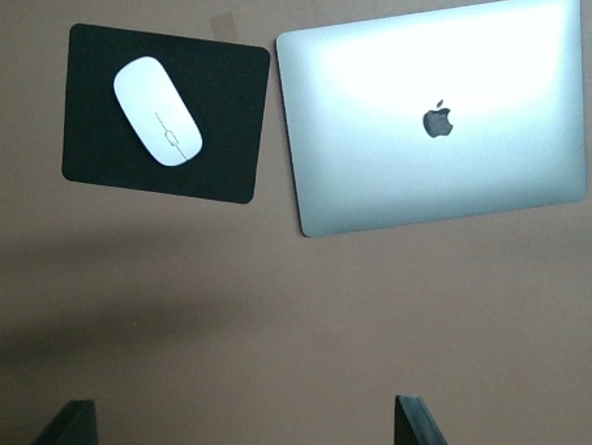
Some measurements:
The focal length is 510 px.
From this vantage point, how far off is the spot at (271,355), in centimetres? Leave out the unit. 57.5
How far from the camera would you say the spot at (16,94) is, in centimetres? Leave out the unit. 51.3
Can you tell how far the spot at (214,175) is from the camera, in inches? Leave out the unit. 21.0
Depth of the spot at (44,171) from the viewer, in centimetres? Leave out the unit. 52.9
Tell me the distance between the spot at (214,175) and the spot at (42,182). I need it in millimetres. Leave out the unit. 186
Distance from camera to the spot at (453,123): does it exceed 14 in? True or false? True
